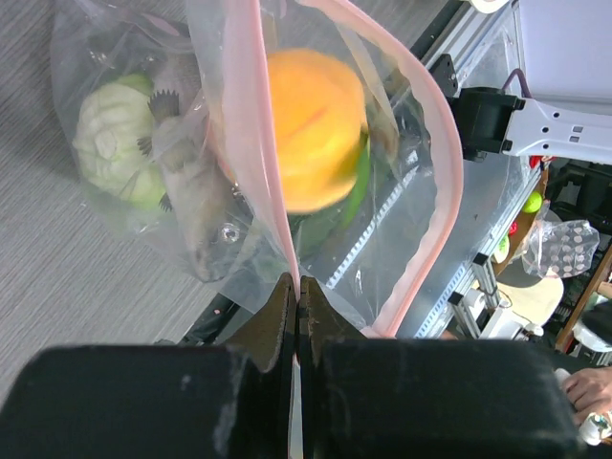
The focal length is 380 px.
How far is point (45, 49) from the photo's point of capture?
262 mm

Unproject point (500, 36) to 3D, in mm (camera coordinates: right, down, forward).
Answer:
(332, -334, 637)

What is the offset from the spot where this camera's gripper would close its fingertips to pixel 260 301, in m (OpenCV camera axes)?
(-0.055, 0.070, 0.325)

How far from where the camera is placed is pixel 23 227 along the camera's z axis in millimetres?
287

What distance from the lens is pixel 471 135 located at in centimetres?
45.2

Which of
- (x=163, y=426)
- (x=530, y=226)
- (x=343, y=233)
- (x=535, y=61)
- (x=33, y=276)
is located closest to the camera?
(x=163, y=426)

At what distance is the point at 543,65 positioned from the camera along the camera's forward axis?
708 mm

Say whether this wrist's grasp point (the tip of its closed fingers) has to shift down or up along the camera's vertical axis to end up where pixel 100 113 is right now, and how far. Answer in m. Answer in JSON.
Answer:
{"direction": "up", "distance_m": 0.097}

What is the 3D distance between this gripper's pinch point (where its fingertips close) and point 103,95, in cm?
20.2

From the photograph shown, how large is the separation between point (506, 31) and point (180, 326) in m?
0.70

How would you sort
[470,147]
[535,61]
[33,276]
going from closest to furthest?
[33,276] < [470,147] < [535,61]

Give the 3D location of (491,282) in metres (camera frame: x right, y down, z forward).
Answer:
(0.464, 0.127, 0.936)

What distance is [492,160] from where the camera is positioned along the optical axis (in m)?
0.77

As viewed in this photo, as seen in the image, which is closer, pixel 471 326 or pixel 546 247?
pixel 471 326

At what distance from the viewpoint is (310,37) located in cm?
39.5

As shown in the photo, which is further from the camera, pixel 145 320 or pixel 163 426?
pixel 145 320

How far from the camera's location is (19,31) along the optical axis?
9.85 inches

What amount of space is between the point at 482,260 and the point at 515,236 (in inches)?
23.82

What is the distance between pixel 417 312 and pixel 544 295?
104.4 cm

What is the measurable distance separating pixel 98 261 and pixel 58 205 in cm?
6.0

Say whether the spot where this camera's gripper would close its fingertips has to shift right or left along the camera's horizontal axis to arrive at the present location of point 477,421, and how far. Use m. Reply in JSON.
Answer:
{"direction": "right", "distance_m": 0.017}

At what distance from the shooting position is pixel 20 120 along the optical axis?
0.870 ft

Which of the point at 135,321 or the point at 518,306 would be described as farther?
the point at 518,306

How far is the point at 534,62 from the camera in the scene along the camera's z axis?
2.340 ft

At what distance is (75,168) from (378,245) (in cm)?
42.6

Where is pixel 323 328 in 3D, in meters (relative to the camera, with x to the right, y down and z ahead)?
(0.004, 0.022, 0.087)

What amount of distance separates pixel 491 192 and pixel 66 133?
79.3 centimetres
